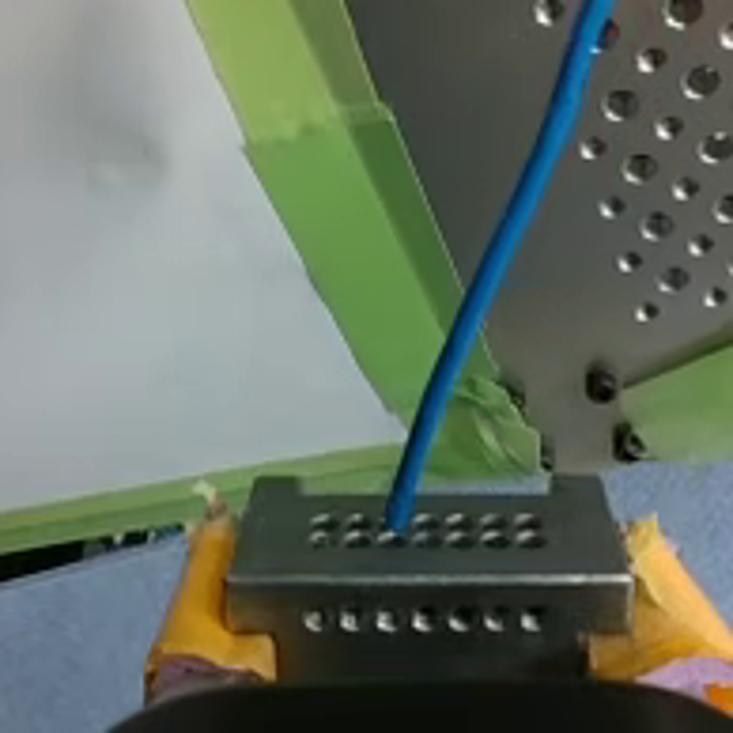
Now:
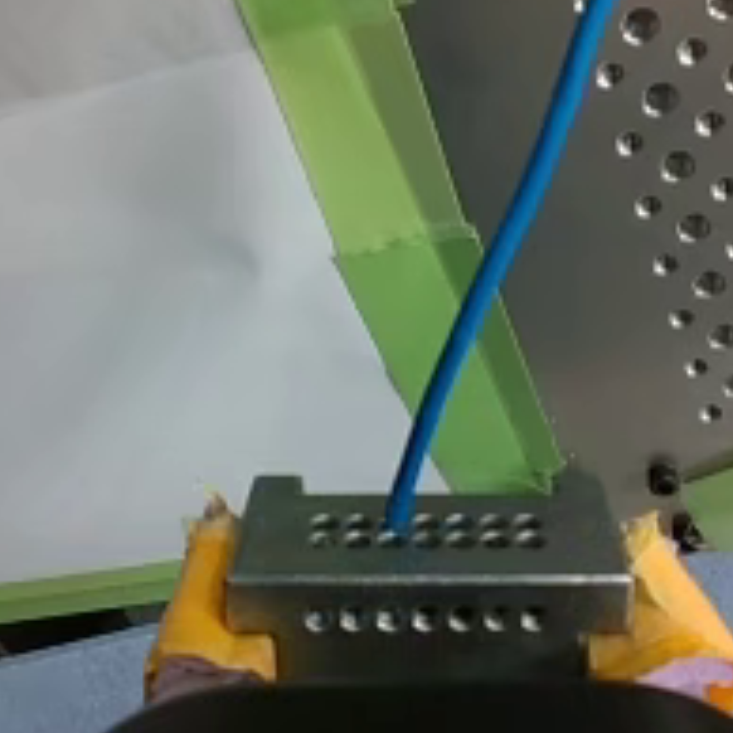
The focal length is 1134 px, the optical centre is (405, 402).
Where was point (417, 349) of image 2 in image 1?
[336, 244]
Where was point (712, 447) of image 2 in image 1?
[650, 349]
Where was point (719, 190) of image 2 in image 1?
[647, 64]
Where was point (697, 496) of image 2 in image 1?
[637, 402]
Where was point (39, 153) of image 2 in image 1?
out of view
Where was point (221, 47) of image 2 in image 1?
out of view
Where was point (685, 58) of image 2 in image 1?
out of view
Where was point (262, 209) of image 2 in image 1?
[167, 99]
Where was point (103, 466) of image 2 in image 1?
[23, 393]
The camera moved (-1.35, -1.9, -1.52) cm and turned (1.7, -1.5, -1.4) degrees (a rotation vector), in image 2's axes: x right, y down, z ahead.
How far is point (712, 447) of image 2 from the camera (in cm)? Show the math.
Match in image 1: (650, 349)
Lens distortion: small
Without the rotation = (650, 349) rotated by (-1.7, 1.5, 1.4) degrees = (682, 389)
Shift in y = 389 - 447 = -58 px
Pixels from centre = 389 - 402 = -13 px
Depth = (focal length * move down - pixels from centre * move ahead) / shift = (1134 * (-1.9) - (-13) * (-1.52)) / (-58) = (-2154.6 - 19.76) / (-58) = -2174.36 / (-58) = 37.5 cm
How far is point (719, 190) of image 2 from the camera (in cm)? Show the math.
Match in image 1: (647, 64)
Lens distortion: small
Without the rotation = (647, 64) rotated by (-1.7, 1.5, 1.4) degrees = (684, 105)
Shift in y = 105 - 190 = -85 px
Pixels from centre = 105 - 402 = -297 px
Depth = (focal length * move down - pixels from centre * move ahead) / shift = (1134 * (-1.9) - (-297) * (-1.52)) / (-85) = (-2154.6 - 451.44) / (-85) = -2606.04 / (-85) = 30.7 cm
